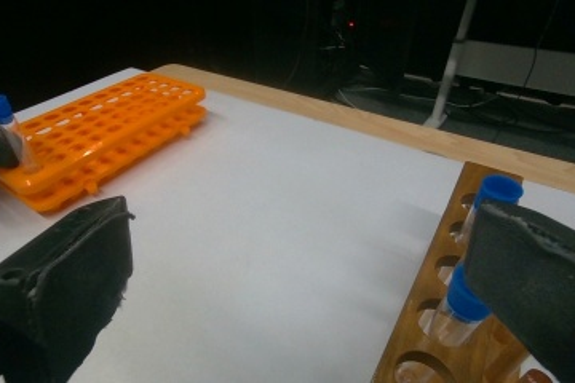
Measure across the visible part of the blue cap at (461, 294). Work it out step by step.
Actual size ≈ 1.7 cm
Edge pixels: (452, 280), (476, 319)
Size in the image = √((476 - 452)² + (319 - 280)²) = 46 px
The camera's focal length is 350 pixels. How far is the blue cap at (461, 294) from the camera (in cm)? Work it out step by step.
Depth = focal length × actual size / size in the image = 350 × 1.7 / 46 = 12.9 cm
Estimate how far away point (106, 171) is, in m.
0.363
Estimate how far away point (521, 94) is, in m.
1.734
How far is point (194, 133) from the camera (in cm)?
45.4
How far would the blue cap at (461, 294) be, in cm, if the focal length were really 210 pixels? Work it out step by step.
Depth = focal length × actual size / size in the image = 210 × 1.7 / 46 = 7.8 cm
